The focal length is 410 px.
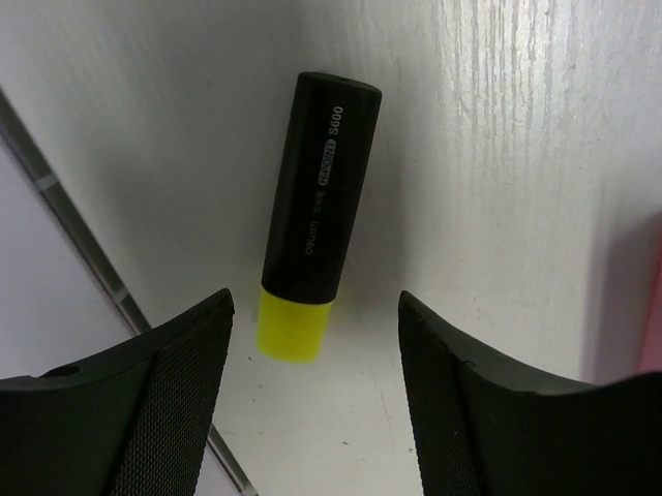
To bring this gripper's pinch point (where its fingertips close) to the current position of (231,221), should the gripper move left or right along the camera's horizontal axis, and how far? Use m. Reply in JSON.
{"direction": "left", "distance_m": 0.030}

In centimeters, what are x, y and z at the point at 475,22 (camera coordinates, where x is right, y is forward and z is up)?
(3.8, 10.6, 6.2)

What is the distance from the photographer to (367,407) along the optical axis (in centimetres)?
20.1

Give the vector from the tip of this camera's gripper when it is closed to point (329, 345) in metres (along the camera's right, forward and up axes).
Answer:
(0.005, 0.029, -0.024)

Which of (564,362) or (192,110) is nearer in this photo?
(192,110)

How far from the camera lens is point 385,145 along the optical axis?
12.6 cm

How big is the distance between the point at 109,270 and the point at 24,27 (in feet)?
0.288

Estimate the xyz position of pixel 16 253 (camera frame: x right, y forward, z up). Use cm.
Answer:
(-12.5, 15.9, 0.0)

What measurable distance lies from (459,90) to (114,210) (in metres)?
0.125

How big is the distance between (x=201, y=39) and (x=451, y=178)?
8.6cm

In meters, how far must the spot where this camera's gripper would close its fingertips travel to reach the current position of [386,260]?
0.030

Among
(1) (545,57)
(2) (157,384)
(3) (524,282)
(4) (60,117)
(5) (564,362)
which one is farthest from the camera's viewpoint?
(5) (564,362)

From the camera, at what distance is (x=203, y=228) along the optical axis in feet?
0.491

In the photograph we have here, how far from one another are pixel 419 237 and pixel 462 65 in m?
0.057

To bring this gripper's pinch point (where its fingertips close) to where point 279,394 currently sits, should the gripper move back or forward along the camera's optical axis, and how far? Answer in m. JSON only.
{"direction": "forward", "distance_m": 0.051}

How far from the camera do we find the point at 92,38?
11.6 centimetres

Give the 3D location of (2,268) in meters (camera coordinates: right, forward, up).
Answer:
(-0.134, 0.163, -0.006)

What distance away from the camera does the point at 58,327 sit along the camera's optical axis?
0.595 feet

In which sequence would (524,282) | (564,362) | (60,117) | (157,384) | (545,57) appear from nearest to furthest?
1. (157,384)
2. (545,57)
3. (60,117)
4. (524,282)
5. (564,362)

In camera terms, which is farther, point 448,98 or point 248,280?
point 248,280

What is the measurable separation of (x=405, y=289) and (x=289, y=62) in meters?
0.090

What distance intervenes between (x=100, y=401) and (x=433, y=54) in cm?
11.3

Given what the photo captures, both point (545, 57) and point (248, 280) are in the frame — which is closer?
point (545, 57)

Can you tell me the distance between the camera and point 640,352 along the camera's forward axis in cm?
16.5

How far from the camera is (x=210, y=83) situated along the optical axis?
12.0cm

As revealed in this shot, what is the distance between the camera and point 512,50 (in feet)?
0.358

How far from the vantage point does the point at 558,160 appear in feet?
0.409
